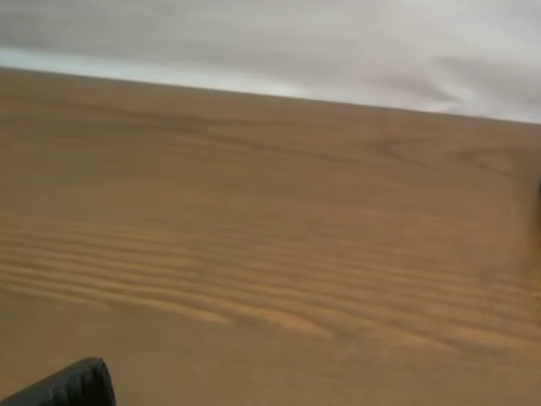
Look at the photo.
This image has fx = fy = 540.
**Can you measure the surface at (150, 360) to the surface at (110, 137) in millimeters? Leave out the unit.**
290

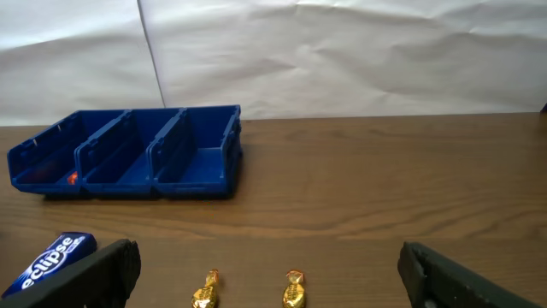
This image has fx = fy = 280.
**Can you measure the surface at (321, 218) to the white sheet seen at (342, 51) in millimeters? Leave out the unit.**
333

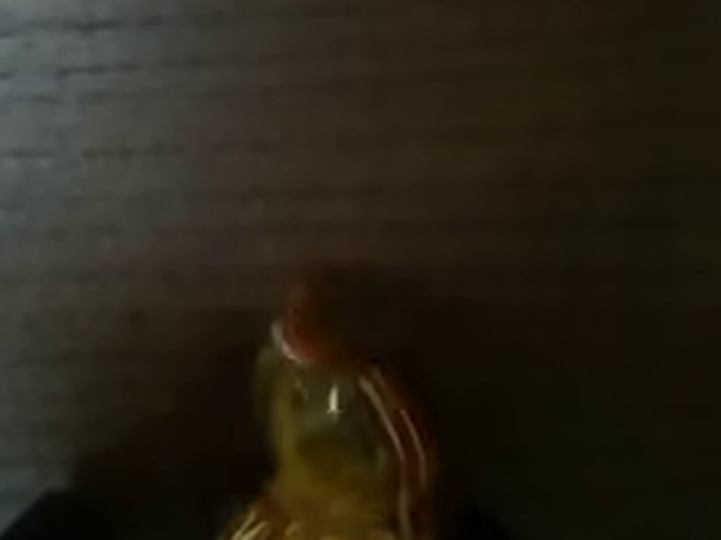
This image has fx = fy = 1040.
**Can you measure the surface at (1, 293) to the gold candy seen at (331, 503) in millimeters? Leave out the unit.**
34

